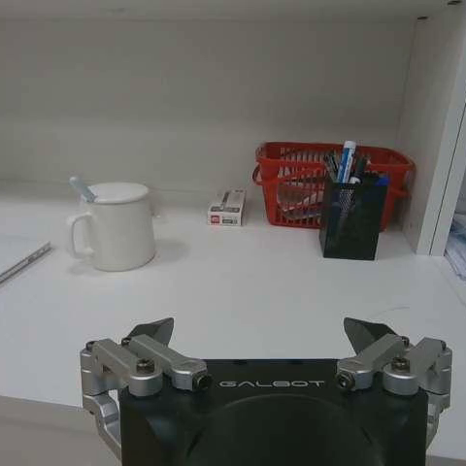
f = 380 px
Any idea how wide the white mug is? Answer in centimetres. Answer in JSON.
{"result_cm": 10.7}
